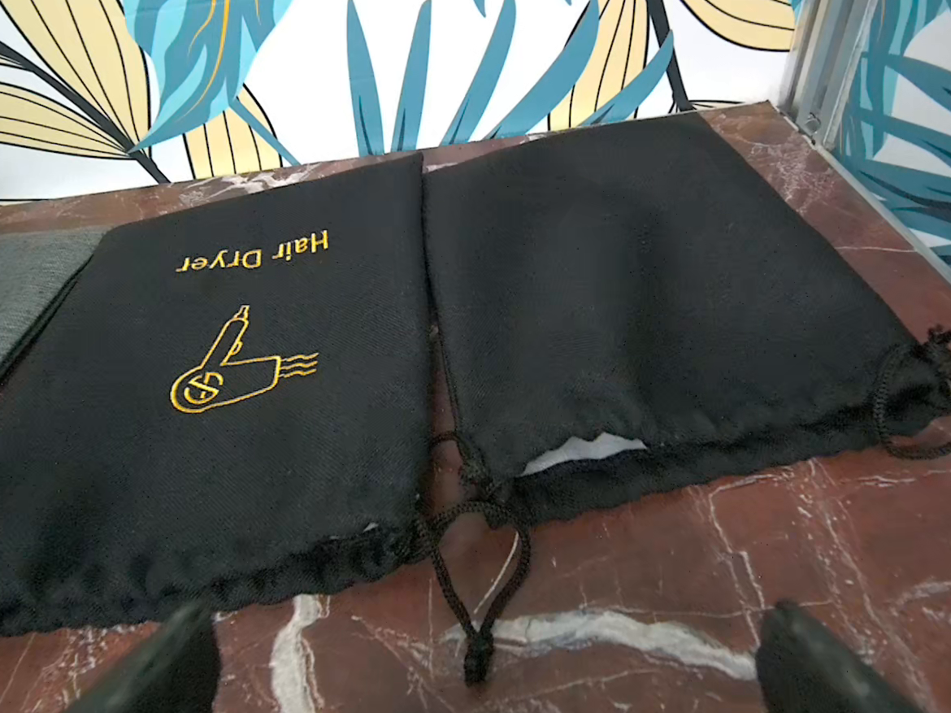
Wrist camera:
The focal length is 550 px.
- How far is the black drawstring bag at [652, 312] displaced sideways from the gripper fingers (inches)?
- Right: 2.9 in
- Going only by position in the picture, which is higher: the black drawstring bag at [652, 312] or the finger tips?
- The black drawstring bag at [652, 312]
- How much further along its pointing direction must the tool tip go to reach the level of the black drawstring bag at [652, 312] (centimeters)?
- 15.8 cm
